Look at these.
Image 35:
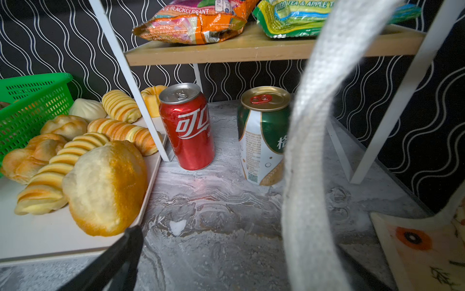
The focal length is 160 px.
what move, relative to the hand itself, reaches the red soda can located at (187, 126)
Left: 4.5 cm, up: 1.0 cm, forward: 13.1 cm
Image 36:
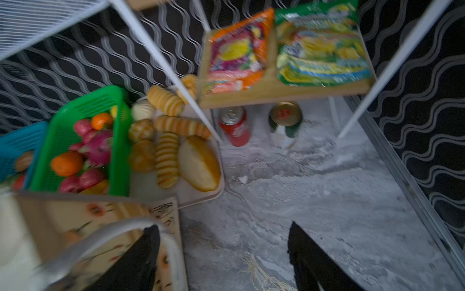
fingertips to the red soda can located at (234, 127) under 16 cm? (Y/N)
N
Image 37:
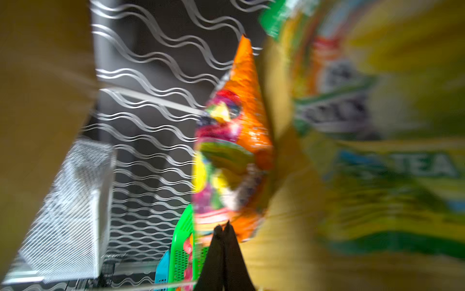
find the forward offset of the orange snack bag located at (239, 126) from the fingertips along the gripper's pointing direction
~4.6 cm
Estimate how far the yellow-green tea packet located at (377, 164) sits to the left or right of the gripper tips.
Right: 4.7 cm
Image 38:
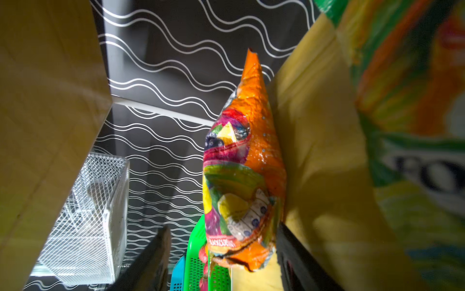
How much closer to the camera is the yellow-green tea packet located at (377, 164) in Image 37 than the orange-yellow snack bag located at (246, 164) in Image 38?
6.3 cm
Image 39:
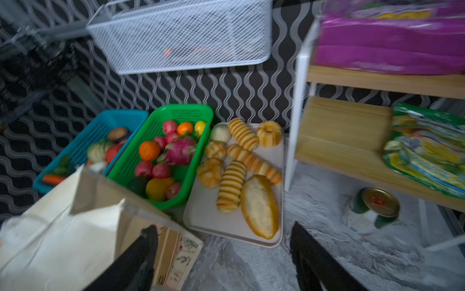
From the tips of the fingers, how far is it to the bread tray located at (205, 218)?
~39.1 cm
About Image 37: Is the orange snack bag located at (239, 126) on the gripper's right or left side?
Right
